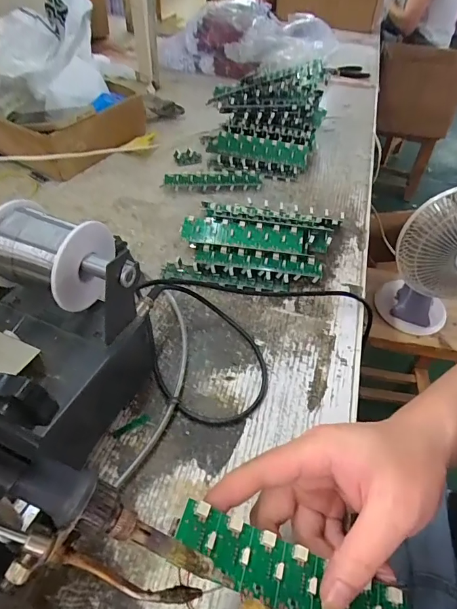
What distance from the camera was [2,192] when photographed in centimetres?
53.7

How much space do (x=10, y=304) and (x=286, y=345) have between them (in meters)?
0.236

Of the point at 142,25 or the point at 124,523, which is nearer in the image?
the point at 124,523

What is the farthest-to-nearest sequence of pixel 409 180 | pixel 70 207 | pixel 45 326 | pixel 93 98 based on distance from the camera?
pixel 409 180, pixel 93 98, pixel 70 207, pixel 45 326

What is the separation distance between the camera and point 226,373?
0.357 meters

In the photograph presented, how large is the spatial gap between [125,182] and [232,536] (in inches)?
19.37

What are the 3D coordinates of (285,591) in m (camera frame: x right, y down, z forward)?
(0.029, 0.147, 0.207)

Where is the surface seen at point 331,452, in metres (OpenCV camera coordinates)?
(0.059, 0.084, 0.228)

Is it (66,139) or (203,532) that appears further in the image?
(66,139)

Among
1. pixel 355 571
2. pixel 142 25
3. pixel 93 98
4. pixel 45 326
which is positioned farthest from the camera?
pixel 142 25

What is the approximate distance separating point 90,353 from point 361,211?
1.338ft

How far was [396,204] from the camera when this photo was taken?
1620mm

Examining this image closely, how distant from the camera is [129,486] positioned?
11.39 inches

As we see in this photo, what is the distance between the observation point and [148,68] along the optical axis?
78.8cm

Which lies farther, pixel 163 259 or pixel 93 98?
pixel 93 98

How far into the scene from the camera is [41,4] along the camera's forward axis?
586 mm

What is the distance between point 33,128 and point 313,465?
51.9cm

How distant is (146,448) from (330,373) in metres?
0.170

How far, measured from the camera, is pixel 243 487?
0.223m

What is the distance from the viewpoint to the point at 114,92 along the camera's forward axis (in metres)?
0.647

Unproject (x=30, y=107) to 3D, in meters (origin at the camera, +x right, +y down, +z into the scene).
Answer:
(-0.305, -0.305, 0.619)

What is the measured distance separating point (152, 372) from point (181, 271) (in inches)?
4.99

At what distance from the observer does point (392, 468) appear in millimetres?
222
